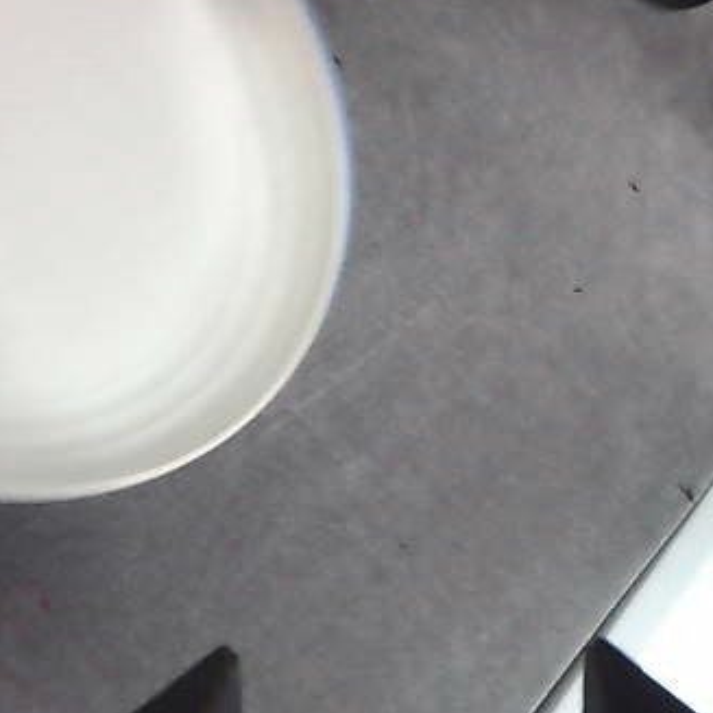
Question: Is the white plate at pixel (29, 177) on the gripper's line, within 49mm? Write 1 for yes and 0 for no.
Answer: 0

